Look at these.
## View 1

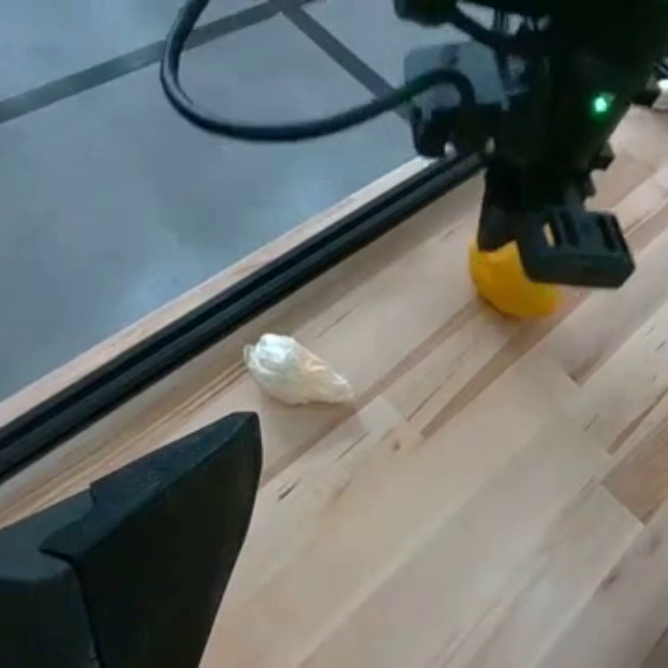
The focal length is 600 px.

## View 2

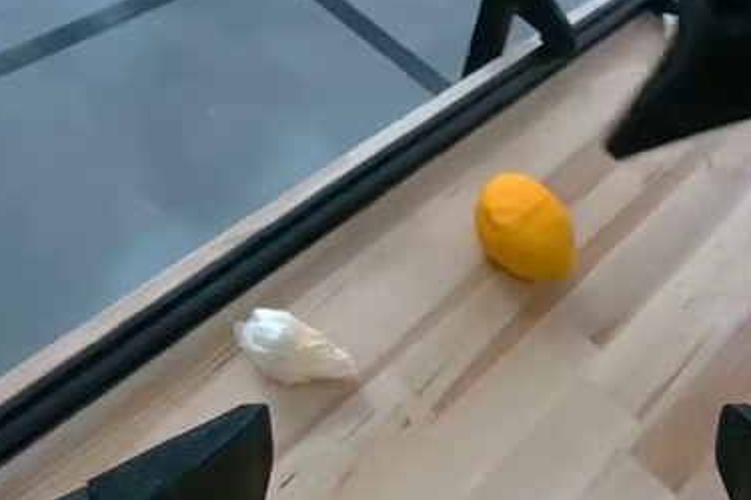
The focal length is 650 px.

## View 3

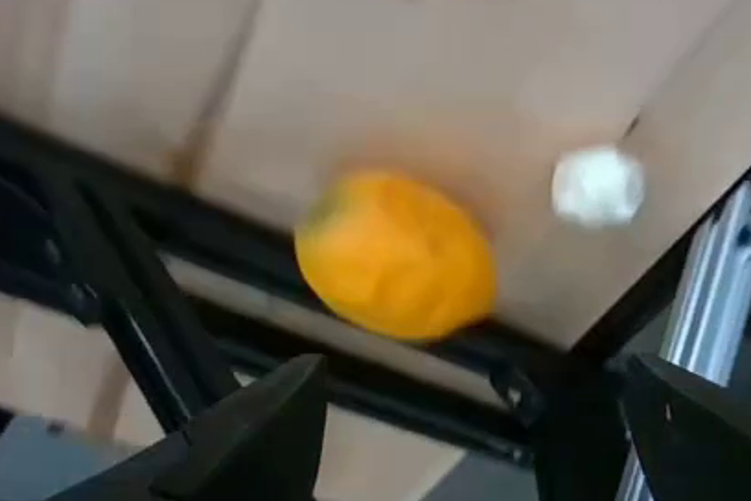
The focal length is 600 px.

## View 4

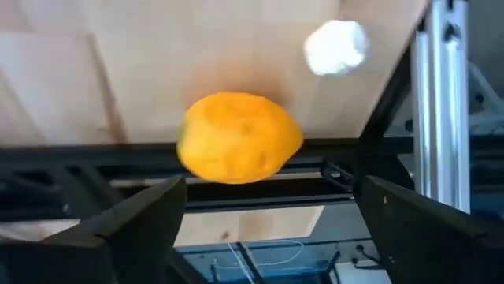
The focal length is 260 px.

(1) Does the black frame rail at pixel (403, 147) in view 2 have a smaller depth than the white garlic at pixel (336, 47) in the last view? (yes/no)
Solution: no
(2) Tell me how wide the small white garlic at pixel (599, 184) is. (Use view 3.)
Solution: 34 millimetres
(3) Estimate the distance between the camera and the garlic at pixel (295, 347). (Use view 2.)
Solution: 359 millimetres
